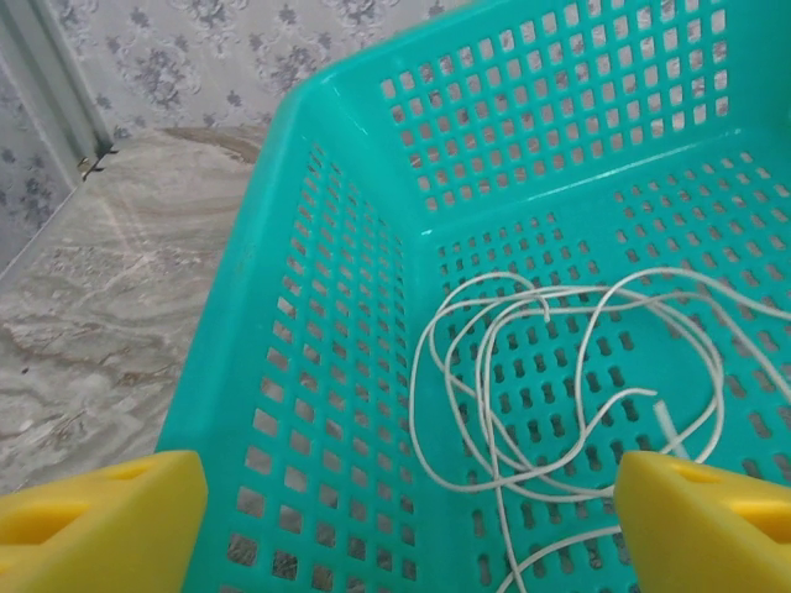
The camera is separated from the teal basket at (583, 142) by 9.7 inches.
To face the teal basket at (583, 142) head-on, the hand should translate 3.5 inches to the right and 1.4 inches up.
